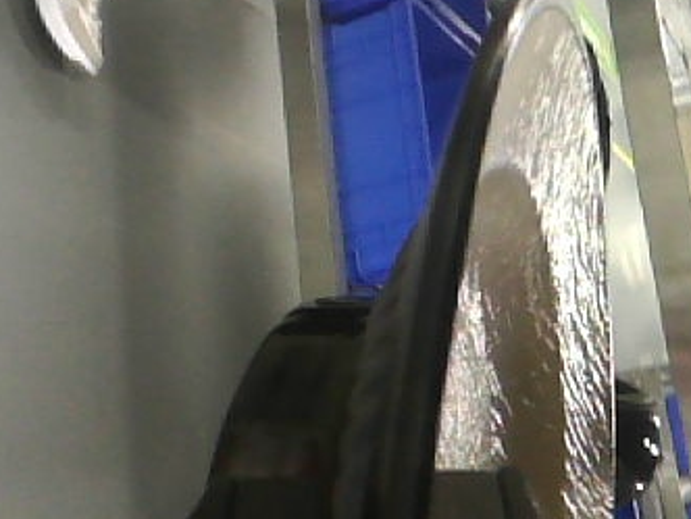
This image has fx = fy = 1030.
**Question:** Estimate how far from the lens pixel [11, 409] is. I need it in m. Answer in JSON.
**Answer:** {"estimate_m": 1.34}

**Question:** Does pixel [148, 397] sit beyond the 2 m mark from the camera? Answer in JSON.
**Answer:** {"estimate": false}

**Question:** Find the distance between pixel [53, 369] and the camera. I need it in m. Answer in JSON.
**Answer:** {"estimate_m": 1.42}

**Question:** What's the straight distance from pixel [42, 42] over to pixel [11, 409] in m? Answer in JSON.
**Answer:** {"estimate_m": 0.56}

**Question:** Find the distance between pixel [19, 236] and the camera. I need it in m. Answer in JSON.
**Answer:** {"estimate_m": 1.43}

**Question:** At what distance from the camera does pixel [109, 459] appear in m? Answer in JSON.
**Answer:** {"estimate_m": 1.48}

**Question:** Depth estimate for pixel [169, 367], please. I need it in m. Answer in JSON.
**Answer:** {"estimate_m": 1.65}

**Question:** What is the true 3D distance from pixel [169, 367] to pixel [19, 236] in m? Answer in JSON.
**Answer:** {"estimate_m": 0.35}

